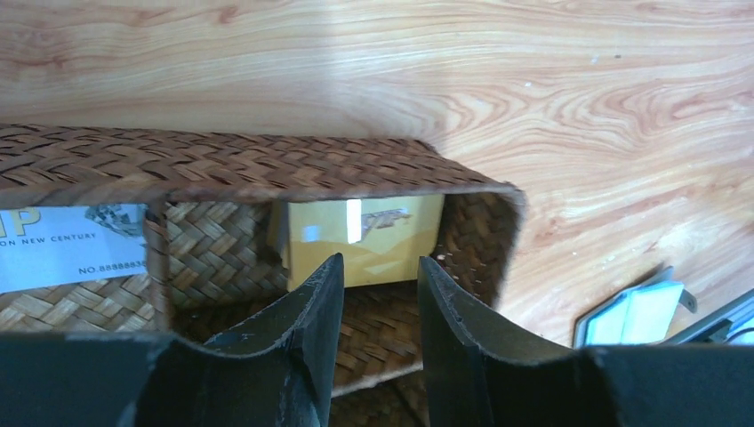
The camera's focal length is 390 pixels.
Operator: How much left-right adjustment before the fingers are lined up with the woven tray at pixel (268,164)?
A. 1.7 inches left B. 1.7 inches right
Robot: A
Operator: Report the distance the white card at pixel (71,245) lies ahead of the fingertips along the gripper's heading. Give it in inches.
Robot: 0.3 inches
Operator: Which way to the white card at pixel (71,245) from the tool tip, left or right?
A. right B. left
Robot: B
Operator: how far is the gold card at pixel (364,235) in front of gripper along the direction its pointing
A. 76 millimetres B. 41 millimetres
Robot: B
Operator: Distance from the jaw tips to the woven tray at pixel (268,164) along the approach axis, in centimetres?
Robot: 2.7 centimetres
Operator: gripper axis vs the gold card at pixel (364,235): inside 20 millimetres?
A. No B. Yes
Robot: A
